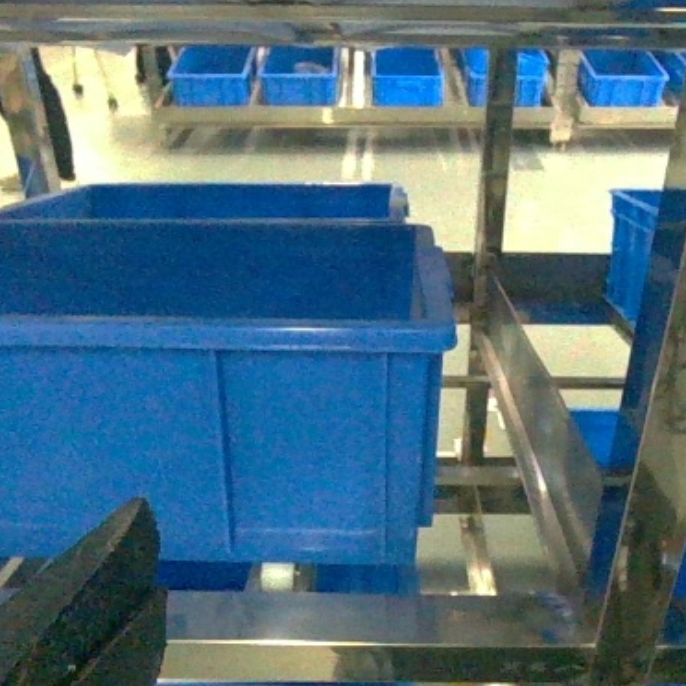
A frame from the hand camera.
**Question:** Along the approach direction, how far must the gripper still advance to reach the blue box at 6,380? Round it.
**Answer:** 29 cm.

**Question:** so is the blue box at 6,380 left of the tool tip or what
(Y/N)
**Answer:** Y.

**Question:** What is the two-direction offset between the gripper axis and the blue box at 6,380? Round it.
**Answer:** 24 cm left and 17 cm down.

